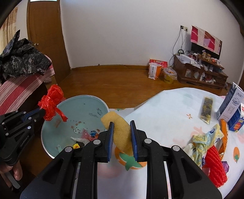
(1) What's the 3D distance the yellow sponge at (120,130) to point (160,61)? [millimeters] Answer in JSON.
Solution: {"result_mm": 1875}
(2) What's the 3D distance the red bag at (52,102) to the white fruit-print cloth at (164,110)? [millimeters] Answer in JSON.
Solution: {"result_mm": 275}
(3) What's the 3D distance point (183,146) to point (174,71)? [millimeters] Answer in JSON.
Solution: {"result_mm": 1593}
